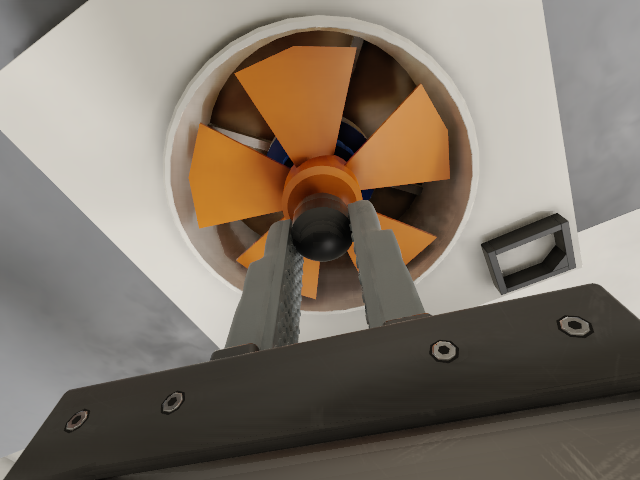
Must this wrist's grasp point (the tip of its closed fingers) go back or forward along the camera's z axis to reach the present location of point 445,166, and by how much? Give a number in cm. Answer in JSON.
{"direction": "forward", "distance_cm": 2.2}

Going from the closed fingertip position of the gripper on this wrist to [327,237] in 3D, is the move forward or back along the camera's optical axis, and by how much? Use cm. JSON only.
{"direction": "back", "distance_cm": 2.1}

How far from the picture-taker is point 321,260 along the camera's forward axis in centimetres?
13.9

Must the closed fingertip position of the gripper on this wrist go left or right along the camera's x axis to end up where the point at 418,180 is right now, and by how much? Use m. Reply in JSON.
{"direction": "right", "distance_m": 0.051}

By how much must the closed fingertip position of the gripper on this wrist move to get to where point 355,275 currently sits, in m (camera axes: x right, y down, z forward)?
(0.023, 0.029, 0.082)

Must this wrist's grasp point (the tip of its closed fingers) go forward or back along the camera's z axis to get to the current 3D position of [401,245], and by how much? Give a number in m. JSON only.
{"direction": "forward", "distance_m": 0.041}

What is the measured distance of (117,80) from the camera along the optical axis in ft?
0.487

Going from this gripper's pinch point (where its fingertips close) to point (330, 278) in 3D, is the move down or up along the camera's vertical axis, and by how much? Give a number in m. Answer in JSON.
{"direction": "down", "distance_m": 0.032}

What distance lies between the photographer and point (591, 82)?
0.223 metres

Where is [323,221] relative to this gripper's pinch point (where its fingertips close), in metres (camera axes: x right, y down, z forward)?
(-0.001, -0.002, -0.022)

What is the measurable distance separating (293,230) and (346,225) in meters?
0.022

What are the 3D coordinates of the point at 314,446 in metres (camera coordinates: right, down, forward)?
(-0.001, 0.031, 0.050)

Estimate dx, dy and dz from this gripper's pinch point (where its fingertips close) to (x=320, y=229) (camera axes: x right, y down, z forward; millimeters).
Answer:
(-2, 1, -22)

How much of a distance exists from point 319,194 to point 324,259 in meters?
0.028

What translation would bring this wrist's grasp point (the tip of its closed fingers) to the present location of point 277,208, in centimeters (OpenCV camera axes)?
(-2.5, -1.2, 2.6)

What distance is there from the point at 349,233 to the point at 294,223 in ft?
0.074

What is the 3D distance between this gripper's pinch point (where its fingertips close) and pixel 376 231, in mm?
39

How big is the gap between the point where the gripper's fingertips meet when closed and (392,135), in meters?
0.057

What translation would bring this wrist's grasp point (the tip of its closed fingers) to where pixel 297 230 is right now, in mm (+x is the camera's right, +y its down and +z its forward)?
(-11, 1, -18)

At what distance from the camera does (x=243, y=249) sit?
0.757ft
